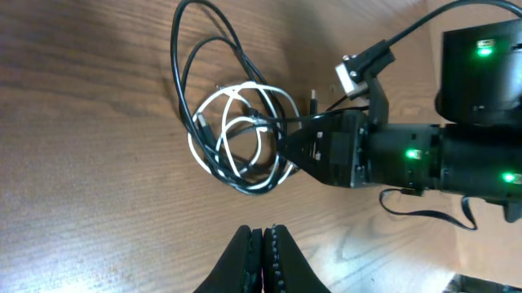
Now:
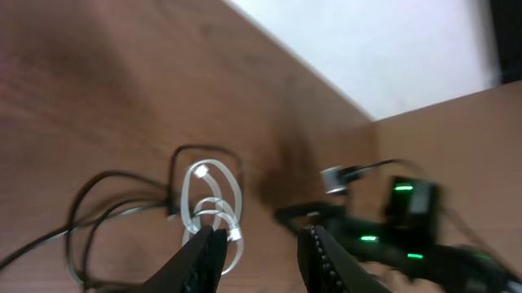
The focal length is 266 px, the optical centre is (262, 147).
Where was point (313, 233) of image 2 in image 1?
on the gripper
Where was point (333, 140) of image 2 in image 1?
[378, 36]
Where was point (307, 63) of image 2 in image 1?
out of view
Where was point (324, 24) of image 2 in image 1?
out of view
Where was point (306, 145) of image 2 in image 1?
[344, 50]
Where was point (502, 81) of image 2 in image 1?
out of view
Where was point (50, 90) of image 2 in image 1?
out of view
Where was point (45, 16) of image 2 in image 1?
out of view
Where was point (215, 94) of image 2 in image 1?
out of view
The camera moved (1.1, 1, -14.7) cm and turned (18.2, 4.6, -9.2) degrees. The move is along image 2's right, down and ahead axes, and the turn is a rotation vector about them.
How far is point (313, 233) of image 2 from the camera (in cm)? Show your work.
Same point in image 1: it moves with the camera, so can't triangulate
Depth by eye ≈ 8.7 cm
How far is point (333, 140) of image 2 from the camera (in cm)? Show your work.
Same point in image 1: (378, 36)
Lens distortion: small
Corrected for the turn = (378, 36) rotated by (-18.2, -4.6, 9.2) degrees = (355, 144)
Parallax in x = 355 - 333 = 22 px
Pixels from centre = 355 - 262 = 93 px
Depth = (focal length * move right - pixels from centre * move ahead) / parallax = (266 * 1.1 - 93 * (-14.7)) / 22 = (292.6 - (-1367.1)) / 22 = 1659.7 / 22 = 75.4 cm
